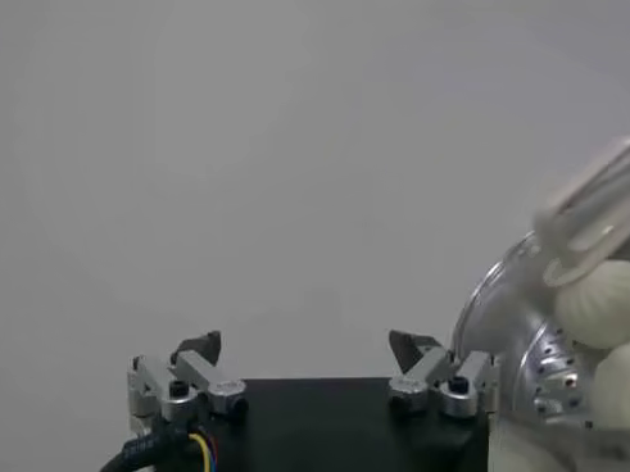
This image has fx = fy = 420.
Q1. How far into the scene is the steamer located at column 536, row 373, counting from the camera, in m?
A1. 0.361 meters

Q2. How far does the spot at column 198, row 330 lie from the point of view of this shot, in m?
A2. 0.579 meters

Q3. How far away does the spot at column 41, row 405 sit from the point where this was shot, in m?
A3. 0.560 meters

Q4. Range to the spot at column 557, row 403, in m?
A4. 0.330 meters

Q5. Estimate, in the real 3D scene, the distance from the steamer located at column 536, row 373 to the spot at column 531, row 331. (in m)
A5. 0.040 meters

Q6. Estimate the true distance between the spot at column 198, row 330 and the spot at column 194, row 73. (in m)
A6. 0.358 meters

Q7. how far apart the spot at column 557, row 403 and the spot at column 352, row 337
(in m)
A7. 0.301 meters

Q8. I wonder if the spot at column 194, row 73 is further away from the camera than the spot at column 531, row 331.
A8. Yep

